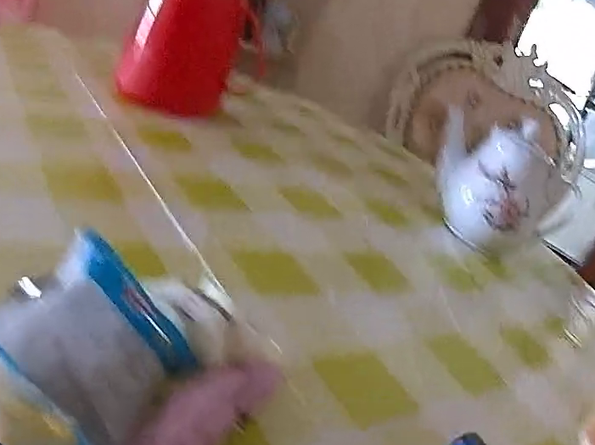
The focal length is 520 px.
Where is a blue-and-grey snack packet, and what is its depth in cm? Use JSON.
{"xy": [97, 341], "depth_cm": 19.1}
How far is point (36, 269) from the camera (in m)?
0.278
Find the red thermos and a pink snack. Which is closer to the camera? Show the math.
Red thermos: at (186, 23), depth ≈ 53.5 cm
Pink snack: at (199, 425), depth ≈ 20.3 cm
Depths: 20.3 < 53.5
Answer: pink snack
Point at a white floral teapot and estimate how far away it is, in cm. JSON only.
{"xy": [504, 188], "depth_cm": 53.1}
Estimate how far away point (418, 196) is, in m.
0.674
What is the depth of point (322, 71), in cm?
135.6
